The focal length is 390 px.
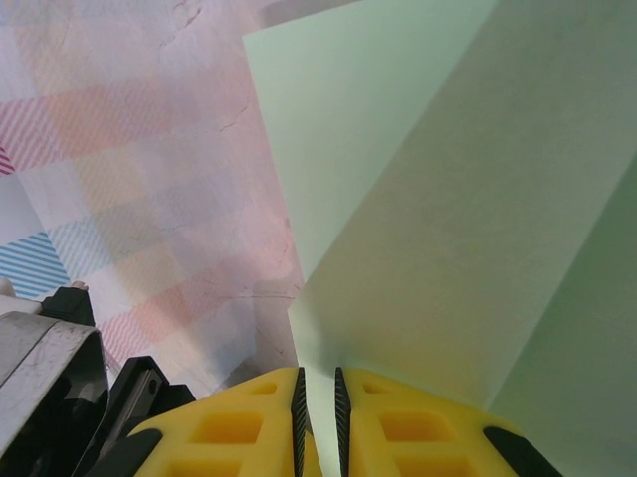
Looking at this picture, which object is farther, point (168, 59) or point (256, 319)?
point (256, 319)

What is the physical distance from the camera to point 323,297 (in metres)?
0.102

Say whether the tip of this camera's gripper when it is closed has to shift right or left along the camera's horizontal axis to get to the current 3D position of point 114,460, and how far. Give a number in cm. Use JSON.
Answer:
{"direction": "left", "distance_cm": 3.0}

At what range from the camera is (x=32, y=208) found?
0.545 m

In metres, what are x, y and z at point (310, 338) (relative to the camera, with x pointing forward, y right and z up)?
(0.114, -0.001, -0.029)

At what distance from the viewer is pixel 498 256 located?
2.55 inches

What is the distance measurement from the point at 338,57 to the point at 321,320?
0.066 meters

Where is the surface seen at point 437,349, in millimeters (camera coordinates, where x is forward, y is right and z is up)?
(81, 26, -23)

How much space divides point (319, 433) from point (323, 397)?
1.9 cm

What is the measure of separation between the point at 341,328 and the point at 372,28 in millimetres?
69

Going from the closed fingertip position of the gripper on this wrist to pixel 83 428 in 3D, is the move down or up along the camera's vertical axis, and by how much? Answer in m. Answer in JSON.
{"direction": "down", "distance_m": 0.021}

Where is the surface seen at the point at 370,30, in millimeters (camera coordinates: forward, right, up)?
(64, 9, 35)

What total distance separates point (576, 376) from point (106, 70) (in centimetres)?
17.3

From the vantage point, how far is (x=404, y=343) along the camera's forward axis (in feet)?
0.286

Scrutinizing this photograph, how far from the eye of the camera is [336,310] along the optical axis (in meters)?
0.100

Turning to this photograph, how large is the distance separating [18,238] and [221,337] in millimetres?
518

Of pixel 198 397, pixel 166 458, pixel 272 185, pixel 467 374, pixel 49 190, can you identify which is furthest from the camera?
pixel 49 190

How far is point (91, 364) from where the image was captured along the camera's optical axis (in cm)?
10.5

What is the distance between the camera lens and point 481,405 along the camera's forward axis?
0.080m

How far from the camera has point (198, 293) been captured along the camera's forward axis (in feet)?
0.592

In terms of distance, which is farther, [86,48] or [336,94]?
[86,48]

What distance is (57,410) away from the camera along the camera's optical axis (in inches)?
3.66

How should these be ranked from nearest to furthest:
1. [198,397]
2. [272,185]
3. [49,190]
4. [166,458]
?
[166,458] → [272,185] → [198,397] → [49,190]

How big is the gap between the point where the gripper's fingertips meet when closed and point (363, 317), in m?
0.020

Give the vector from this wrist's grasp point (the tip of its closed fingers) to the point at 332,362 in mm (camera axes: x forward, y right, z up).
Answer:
(17, 4, 1)

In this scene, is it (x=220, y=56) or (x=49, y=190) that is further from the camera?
(x=49, y=190)

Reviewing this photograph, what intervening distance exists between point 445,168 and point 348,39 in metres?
0.028
